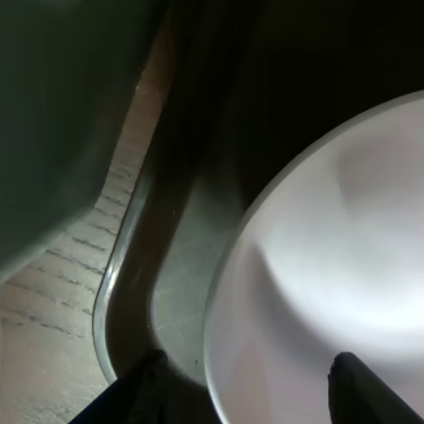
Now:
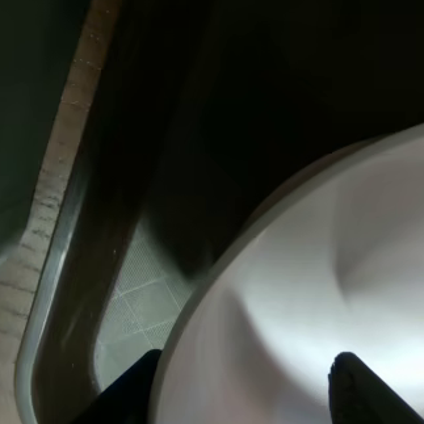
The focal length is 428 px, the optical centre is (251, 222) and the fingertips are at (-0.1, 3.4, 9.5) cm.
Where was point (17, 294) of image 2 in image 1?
[90, 251]
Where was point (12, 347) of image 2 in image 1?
[84, 296]
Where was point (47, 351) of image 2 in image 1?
[117, 300]
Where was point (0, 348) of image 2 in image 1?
[74, 297]
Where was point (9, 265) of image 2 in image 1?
[86, 226]
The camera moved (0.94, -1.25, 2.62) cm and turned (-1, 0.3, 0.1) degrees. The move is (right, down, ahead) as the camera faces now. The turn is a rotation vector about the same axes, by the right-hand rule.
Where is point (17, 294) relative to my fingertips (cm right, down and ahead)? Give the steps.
Match in image 1: (90, 251)
Lens distortion: small
Corrected for the turn = (90, 251) rotated by (1, -0.3, -0.1) degrees = (88, 244)
Parallax in x = 88 - 17 = 71 px
Pixels from centre = 88 - 251 = -163 px
Depth = (focal length * move right - pixels from centre * move ahead) / parallax = (428 * 0.94 - (-163) * 2.62) / 71 = (402.32 - (-427.06)) / 71 = 829.38 / 71 = 11.7 cm
Right of the camera = (x - centre x) * depth / focal length = (17 - 251) * 11.7 / 428 = -6.4 cm
Down from the camera = (y - centre y) * depth / focal length = (294 - 222) * 11.7 / 428 = 2.0 cm
Offset = (right, down, depth) - fingertips = (-6.4, 2.0, 11.7) - (-0.1, 3.4, 9.5) = (-6.3, -1.4, 2.2) cm
Is that point where the fingertips would close? no
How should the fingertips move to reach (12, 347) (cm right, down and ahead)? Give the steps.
Match in image 1: (84, 296)
Lens distortion: small
Corrected for the turn = (84, 296) rotated by (1, -0.3, -0.1) degrees = (82, 289)
Parallax in x = 82 - 12 = 70 px
Pixels from centre = 82 - 251 = -169 px
Depth = (focal length * move right - pixels from centre * move ahead) / parallax = (428 * 0.94 - (-169) * 2.62) / 70 = (402.32 - (-442.78)) / 70 = 845.1 / 70 = 12.1 cm
Right of the camera = (x - centre x) * depth / focal length = (12 - 251) * 12.1 / 428 = -6.8 cm
Down from the camera = (y - centre y) * depth / focal length = (347 - 222) * 12.1 / 428 = 3.5 cm
Offset = (right, down, depth) - fingertips = (-6.8, 3.5, 12.1) - (-0.1, 3.4, 9.5) = (-6.7, 0.1, 2.6) cm
Is that point where the fingertips would close? no
